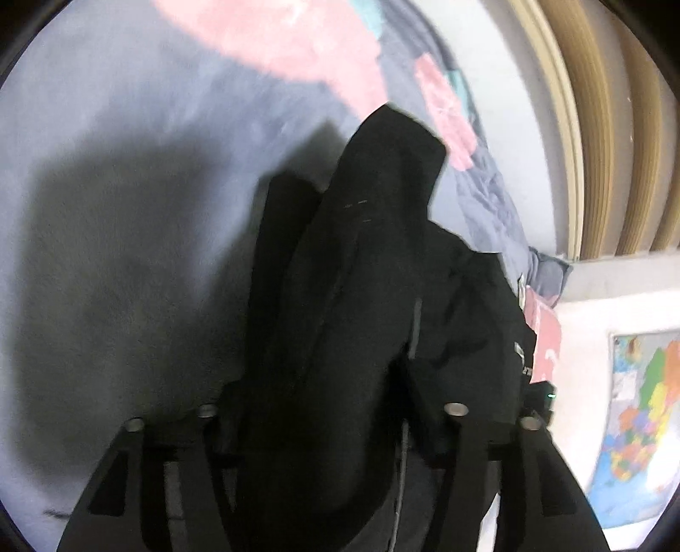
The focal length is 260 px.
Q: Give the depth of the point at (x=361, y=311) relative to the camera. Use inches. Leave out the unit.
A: 3.7
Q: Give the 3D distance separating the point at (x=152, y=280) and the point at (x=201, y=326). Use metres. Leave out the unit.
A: 0.026
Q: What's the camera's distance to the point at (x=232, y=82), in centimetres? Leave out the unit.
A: 8.8
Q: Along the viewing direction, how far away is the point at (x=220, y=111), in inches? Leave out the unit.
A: 3.4
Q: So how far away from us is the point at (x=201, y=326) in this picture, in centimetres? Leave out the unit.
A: 8.9
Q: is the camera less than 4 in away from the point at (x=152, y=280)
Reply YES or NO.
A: YES.
